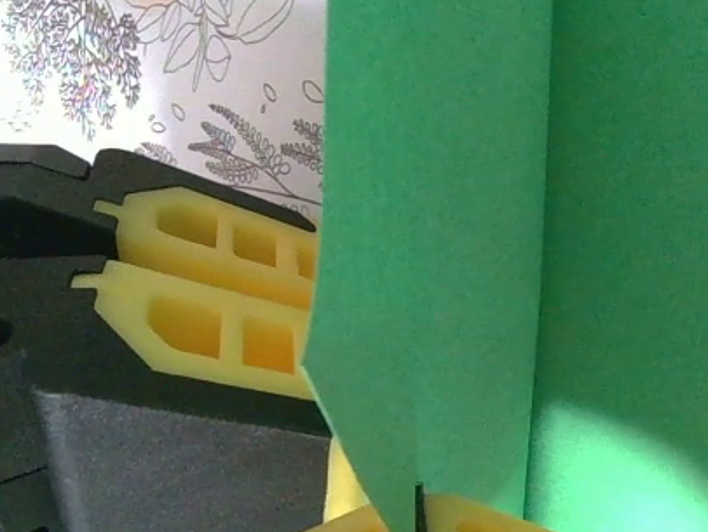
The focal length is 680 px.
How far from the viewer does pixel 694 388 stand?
0.09 m

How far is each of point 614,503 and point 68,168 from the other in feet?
0.33

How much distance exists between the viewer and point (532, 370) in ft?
0.35

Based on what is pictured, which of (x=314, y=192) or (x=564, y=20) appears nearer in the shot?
(x=564, y=20)

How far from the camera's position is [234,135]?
0.510 ft

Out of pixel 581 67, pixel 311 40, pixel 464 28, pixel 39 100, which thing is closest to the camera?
pixel 464 28

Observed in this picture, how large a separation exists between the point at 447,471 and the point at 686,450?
3.6 centimetres

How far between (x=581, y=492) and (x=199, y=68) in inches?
4.77

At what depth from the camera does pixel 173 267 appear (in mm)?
104

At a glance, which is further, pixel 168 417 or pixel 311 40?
pixel 311 40

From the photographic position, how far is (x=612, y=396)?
3.94 inches

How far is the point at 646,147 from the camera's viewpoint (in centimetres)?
9.1

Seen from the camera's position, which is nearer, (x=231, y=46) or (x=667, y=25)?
(x=667, y=25)

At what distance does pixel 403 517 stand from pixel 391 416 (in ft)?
0.05

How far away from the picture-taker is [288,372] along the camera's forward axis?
0.311 feet

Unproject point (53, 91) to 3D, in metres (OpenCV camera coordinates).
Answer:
(-0.090, -0.052, 0.212)

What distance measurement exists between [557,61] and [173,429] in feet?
0.24

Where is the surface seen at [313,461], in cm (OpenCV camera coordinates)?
(-0.5, 2.5, 8.8)

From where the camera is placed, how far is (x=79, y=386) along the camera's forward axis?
76mm

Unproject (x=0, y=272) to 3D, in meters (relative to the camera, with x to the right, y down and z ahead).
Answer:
(-0.044, 0.001, 0.089)

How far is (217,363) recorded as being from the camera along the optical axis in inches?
3.45

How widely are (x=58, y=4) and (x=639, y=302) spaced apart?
0.594 feet

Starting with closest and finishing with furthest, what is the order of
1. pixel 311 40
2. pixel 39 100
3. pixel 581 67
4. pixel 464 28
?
1. pixel 464 28
2. pixel 581 67
3. pixel 311 40
4. pixel 39 100
